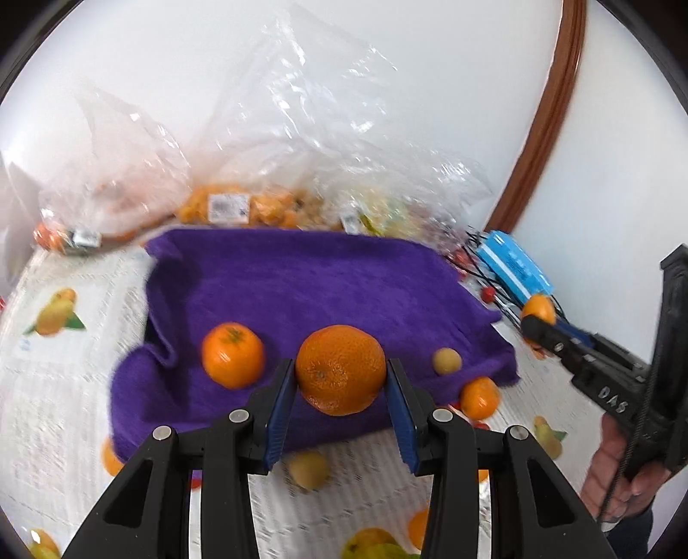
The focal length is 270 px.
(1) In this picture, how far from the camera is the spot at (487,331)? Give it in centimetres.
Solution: About 26.5 centimetres.
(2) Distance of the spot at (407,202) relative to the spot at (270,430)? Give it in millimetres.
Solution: About 324 millimetres.
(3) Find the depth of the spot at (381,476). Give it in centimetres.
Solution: About 15.6 centimetres.
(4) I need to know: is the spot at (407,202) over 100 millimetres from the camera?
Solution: Yes.
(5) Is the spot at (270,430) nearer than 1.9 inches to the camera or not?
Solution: No.
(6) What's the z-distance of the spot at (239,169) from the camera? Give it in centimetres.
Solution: About 26.4 centimetres.
